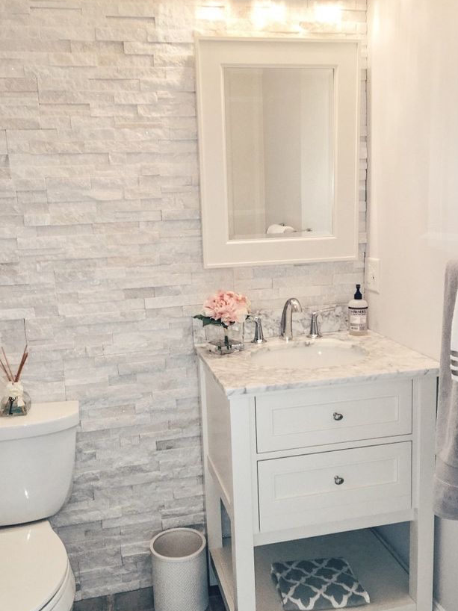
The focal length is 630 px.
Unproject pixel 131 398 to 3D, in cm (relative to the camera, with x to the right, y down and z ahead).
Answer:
(-34, 32, 218)

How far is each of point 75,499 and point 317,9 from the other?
1865mm

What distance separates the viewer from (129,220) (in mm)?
2091

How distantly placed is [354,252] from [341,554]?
107 centimetres

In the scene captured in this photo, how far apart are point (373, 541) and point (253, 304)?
3.17 feet

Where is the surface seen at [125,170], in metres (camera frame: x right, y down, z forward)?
(-0.34, -0.44, 2.07)

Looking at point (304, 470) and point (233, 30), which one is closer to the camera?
point (304, 470)

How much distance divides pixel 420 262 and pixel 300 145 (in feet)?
1.93

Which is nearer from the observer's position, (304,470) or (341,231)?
(304,470)

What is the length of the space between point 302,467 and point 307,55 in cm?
133

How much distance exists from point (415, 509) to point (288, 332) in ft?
2.33

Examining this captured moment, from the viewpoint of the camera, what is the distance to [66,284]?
2076 mm

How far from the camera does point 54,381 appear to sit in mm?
2114

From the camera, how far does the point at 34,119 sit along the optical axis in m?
1.98

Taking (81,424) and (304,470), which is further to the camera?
(81,424)

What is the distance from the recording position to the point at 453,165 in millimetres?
1699

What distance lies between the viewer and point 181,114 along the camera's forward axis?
208cm

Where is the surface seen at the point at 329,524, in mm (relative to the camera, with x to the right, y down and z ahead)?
(288, 631, 1801)

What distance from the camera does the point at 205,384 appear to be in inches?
85.6

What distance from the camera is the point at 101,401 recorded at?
7.09ft

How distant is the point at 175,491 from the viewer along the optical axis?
2.27 m
